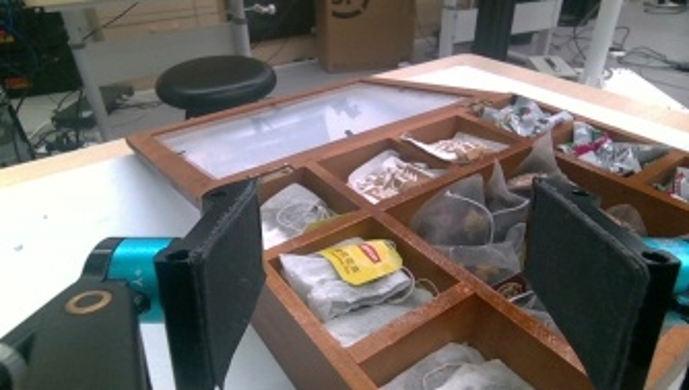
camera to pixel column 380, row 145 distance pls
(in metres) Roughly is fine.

0.29 m.

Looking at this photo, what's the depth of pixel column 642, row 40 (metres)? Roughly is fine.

3.10 m.

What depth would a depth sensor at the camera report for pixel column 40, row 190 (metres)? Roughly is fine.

0.34 m.

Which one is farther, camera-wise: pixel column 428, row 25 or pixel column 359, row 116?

Pixel column 428, row 25.

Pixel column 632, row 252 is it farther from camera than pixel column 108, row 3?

Nope.

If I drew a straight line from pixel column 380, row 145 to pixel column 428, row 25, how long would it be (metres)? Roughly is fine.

2.80 m.

